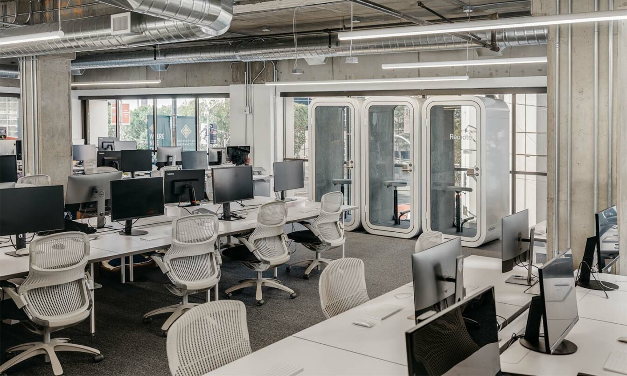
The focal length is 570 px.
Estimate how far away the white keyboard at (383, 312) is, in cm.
349.0
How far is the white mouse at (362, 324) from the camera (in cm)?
324.8
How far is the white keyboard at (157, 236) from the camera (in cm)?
549.2
